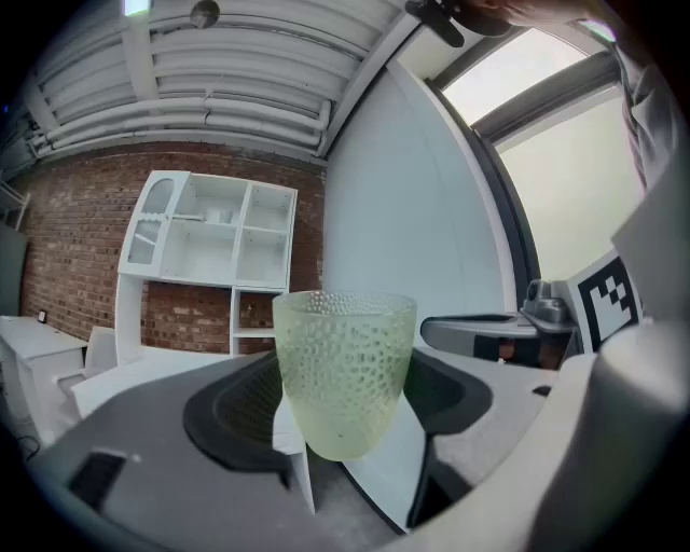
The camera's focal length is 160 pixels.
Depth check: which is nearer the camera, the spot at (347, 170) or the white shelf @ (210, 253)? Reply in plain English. In this photo, of the spot at (347, 170) and the white shelf @ (210, 253), the one closer to the camera is the white shelf @ (210, 253).
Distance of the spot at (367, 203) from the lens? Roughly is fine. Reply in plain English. From the lens, the spot at (367, 203) is about 782 mm away.
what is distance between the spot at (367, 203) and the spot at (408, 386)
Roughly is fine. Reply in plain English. The straight-line distance between the spot at (367, 203) and the spot at (408, 386) is 830 mm.
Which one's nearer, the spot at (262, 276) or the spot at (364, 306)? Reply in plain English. Comparing the spot at (262, 276) and the spot at (364, 306), the smaller distance from the camera belongs to the spot at (364, 306).
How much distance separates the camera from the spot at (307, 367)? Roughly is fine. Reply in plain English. Relative to the camera, the spot at (307, 367) sits at a depth of 55 mm.
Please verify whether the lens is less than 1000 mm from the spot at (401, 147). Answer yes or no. Yes
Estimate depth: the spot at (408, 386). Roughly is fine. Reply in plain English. The spot at (408, 386) sits 74 mm from the camera.
